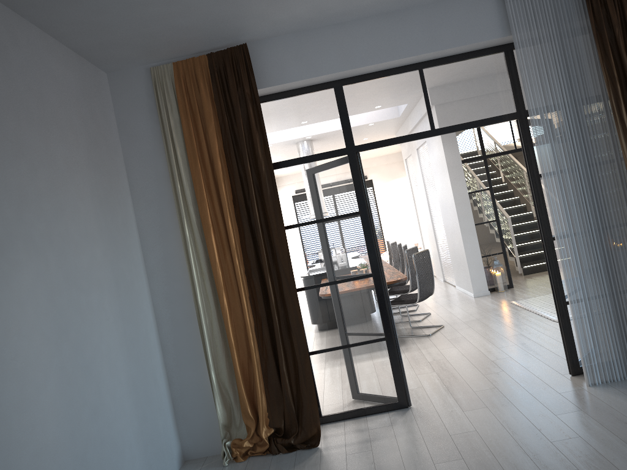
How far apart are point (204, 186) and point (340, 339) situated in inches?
64.2

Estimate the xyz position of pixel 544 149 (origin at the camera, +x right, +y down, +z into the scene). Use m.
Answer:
(1.74, -0.54, 4.10)

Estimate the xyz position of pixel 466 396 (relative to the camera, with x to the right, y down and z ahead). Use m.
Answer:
(1.22, 1.41, 4.33)

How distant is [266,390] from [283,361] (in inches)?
10.7

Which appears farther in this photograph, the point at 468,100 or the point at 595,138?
the point at 468,100

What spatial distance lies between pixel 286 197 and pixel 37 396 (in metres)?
2.40

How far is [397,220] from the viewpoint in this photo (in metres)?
16.9

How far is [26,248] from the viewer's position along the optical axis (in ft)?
8.74

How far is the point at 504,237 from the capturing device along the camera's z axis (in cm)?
1011

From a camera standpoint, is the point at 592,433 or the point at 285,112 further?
the point at 285,112

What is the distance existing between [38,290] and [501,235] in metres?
7.39

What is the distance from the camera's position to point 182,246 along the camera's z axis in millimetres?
4214

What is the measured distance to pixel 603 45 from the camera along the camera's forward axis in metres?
3.99

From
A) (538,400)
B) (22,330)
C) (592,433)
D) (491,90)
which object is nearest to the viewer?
(22,330)

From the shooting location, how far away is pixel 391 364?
4.36 m

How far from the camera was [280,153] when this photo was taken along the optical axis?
4.41m

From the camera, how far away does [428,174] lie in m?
10.3

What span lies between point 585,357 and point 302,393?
7.00 feet

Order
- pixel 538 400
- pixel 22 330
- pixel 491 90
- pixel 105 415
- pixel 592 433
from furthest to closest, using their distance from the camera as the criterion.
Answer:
1. pixel 491 90
2. pixel 538 400
3. pixel 592 433
4. pixel 105 415
5. pixel 22 330

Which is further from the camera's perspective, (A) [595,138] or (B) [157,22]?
(A) [595,138]

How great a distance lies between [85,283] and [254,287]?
1.27m

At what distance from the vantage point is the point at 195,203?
417 centimetres

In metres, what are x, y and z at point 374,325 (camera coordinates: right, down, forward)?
(0.49, 0.85, 4.38)
